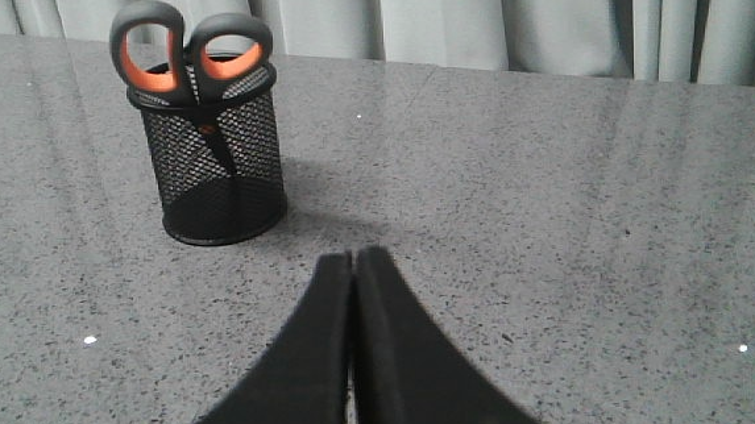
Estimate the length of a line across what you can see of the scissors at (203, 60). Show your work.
True size ~ 7.9 cm
Edges: (111, 46), (256, 69)
Size in the image = sqrt((256 - 111)**2 + (69 - 46)**2) = 147 px
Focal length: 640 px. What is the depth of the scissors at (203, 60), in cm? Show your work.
Depth = focal length * true size / size in the image = 640 * 7.9 / 147 = 34.4 cm
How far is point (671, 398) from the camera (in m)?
0.280
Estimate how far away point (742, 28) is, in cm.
58.9
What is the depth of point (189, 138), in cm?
36.3
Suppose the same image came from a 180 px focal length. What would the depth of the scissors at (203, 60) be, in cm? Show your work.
Depth = focal length * true size / size in the image = 180 * 7.9 / 147 = 9.7 cm
